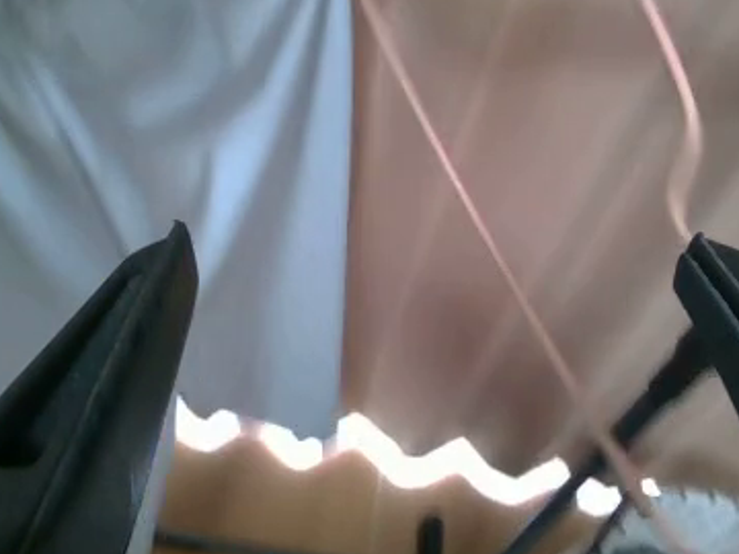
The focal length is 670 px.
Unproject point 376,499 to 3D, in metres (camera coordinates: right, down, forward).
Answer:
(0.013, 0.360, 1.073)

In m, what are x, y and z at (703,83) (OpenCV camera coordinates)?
(0.335, -0.194, 0.654)

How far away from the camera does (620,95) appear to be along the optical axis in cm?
66.7

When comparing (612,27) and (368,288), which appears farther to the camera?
(368,288)

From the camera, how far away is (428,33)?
624 millimetres

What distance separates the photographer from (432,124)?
70.8cm

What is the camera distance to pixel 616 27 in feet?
2.006

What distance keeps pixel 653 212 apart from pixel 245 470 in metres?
0.709

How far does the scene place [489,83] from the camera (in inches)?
26.24

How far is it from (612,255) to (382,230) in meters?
0.302

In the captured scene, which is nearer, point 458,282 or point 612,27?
point 612,27

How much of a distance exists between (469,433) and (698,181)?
1.905 feet

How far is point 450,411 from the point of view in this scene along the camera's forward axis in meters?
1.134

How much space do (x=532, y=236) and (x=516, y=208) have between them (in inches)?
2.17

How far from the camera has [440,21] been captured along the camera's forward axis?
612 millimetres

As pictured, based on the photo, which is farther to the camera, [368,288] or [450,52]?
[368,288]

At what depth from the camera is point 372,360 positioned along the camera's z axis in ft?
3.572

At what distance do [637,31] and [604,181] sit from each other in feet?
0.623

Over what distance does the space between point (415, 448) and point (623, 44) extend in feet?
2.466

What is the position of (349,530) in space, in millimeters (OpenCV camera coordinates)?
(-29, 395, 1034)

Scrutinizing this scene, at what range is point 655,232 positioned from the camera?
83.3 centimetres
